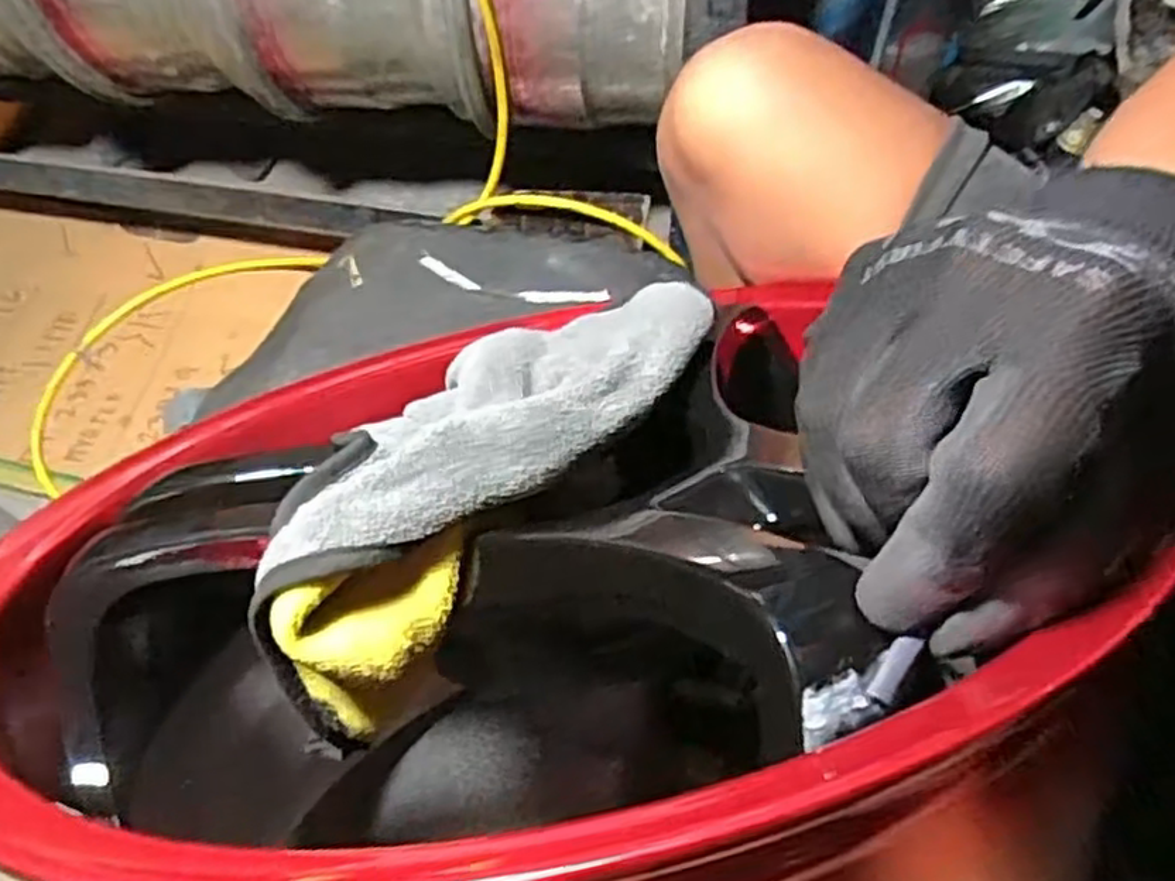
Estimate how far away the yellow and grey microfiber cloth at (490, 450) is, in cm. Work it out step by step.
Edges: (686, 284), (318, 733)
Actual span ≈ 24.7 cm
Apparent span = √((686 - 318)² + (733 - 284)²) = 581 px
Focal length ≈ 890 px
Depth = focal length · actual span / apparent span = 890 · 24.7 / 581 = 37.8 cm
